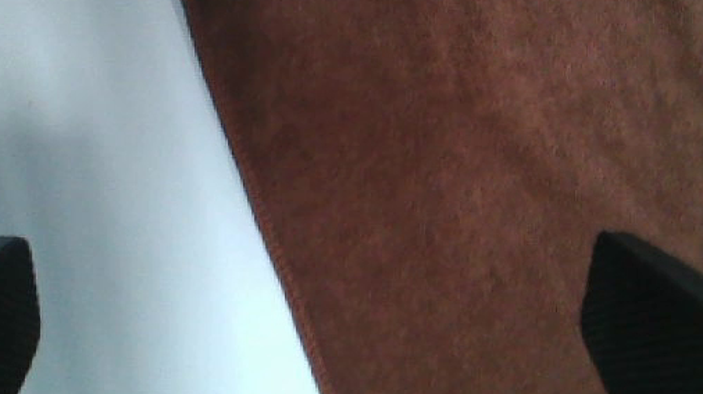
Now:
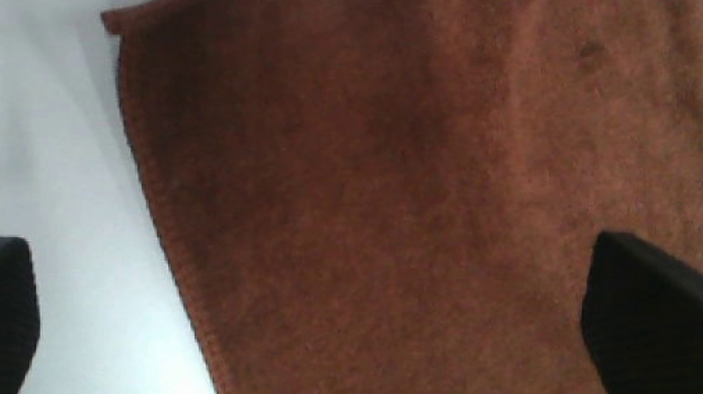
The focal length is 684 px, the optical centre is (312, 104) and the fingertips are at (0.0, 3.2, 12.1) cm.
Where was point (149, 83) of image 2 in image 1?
out of view
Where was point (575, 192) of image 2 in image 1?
[554, 62]
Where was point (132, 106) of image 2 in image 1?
out of view
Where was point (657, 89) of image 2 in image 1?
out of view
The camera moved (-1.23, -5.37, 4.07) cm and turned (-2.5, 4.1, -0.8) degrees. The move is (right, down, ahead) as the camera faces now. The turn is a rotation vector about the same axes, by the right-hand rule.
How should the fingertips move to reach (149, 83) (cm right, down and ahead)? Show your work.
In image 1: out of view, so can't triangulate
Depth ≈ 16.7 cm
Right of the camera = (x - centre x) × depth / focal length = (149 - 312) × 16.7 / 684 = -4.0 cm
Down from the camera = (y - centre y) × depth / focal length = (83 - 104) × 16.7 / 684 = -0.5 cm
From the fingertips = (right, down, depth) - fingertips = (-4.0, -0.5, 16.7) - (0.0, 3.2, 12.1) = (-4.0, -3.7, 4.6) cm
Between the fingers? no
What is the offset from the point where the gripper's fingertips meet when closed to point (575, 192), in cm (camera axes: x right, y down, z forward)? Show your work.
In image 1: (554, 62)
Lens distortion: small
With the camera's turn undone = (554, 62) rotated by (2.5, -4.1, 0.8) degrees = (502, 36)
Disparity in y = 36 - 192 = -156 px
Pixels from centre = 36 - 104 = -68 px
Depth = (focal length × move down - pixels from centre × move ahead) / disparity = (684 × (-5.37) - (-68) × 4.07) / (-156) = (-3673.08 - (-276.76)) / (-156) = -3396.32 / (-156) = 21.8 cm
Right of the camera = (x - centre x) × depth / focal length = (575 - 312) × 21.8 / 684 = 8.4 cm
Down from the camera = (y - centre y) × depth / focal length = (192 - 104) × 21.8 / 684 = 2.8 cm
From the fingertips = (right, down, depth) - fingertips = (8.4, 2.8, 21.8) - (0.0, 3.2, 12.1) = (8.4, -0.4, 9.7) cm
Between the fingers? no
